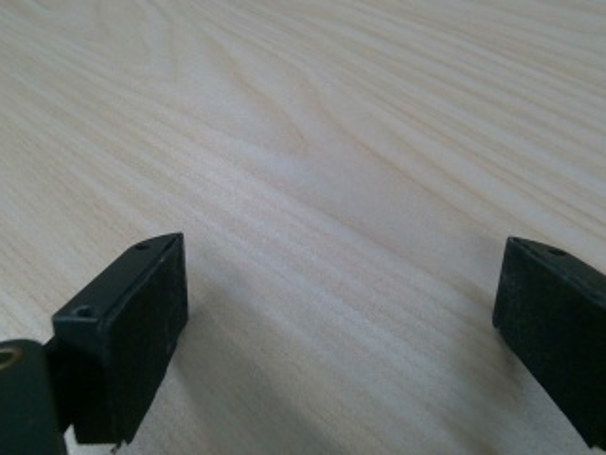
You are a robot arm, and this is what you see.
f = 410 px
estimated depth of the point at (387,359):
10 cm
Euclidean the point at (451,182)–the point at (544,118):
4 cm
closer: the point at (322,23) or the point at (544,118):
the point at (544,118)
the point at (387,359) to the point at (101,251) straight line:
8 cm
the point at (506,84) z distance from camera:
14 cm
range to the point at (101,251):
11 cm
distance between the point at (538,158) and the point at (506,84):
3 cm
